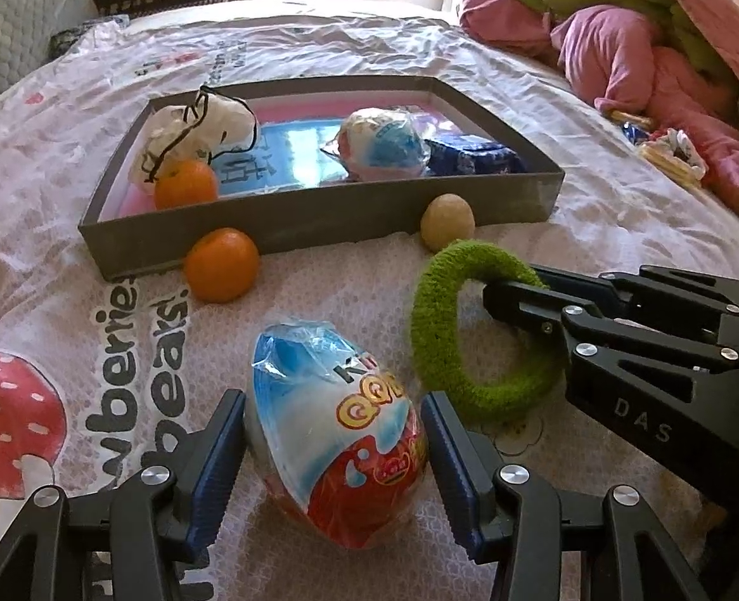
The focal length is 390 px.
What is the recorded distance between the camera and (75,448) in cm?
11.1

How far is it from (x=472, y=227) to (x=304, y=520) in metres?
0.168

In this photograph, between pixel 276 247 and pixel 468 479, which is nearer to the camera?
pixel 468 479

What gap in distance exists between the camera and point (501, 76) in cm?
54.3

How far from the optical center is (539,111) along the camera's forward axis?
449mm

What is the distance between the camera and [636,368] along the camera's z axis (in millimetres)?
95

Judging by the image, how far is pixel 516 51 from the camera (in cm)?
78.3

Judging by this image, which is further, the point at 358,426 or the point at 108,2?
the point at 108,2

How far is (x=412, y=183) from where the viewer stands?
0.204m

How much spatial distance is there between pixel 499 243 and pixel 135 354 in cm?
20.2

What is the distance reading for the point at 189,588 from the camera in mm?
92

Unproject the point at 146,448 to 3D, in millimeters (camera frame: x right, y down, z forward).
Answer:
(-82, 56, 122)

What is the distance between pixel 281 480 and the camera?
0.288 feet

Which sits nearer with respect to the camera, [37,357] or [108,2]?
[37,357]

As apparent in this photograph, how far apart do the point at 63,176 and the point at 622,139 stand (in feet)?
2.282

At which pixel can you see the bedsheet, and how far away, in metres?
[29,218], 0.203 metres

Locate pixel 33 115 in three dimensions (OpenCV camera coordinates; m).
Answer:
(-0.447, -0.253, 0.335)

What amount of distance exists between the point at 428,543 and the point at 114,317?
178 millimetres
